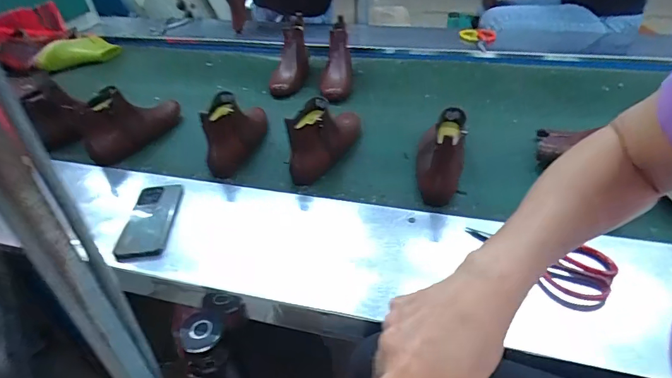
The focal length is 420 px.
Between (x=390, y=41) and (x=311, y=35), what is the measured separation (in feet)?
0.91

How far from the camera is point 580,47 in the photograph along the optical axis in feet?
4.17

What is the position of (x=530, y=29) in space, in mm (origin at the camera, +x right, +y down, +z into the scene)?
(609, -500, 1324)

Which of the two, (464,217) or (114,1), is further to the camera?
(114,1)

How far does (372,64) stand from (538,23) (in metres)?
0.56

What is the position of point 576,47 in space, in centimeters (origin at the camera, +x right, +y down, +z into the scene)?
(72.4, -42.6, 126.9)

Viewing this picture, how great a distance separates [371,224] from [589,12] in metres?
1.12

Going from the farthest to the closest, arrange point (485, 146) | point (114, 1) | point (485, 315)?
point (114, 1)
point (485, 146)
point (485, 315)

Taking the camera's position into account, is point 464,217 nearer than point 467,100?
Yes

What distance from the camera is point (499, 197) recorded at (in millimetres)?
786

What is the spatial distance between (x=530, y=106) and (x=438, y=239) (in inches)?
21.45

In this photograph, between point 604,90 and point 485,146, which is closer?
point 485,146

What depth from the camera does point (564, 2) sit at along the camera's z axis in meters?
1.38

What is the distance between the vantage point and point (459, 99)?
41.30 inches

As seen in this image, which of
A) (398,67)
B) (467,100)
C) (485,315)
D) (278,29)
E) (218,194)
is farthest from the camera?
(278,29)

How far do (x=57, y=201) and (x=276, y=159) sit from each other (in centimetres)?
52.2

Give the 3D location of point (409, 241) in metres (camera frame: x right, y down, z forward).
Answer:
(0.118, 0.085, 0.678)

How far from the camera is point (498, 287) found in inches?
11.00

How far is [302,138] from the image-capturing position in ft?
2.51

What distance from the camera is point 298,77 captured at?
115.4 centimetres

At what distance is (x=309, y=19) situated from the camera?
58.91 inches

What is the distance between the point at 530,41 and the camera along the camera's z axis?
1.26m

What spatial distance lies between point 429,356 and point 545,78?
3.579ft
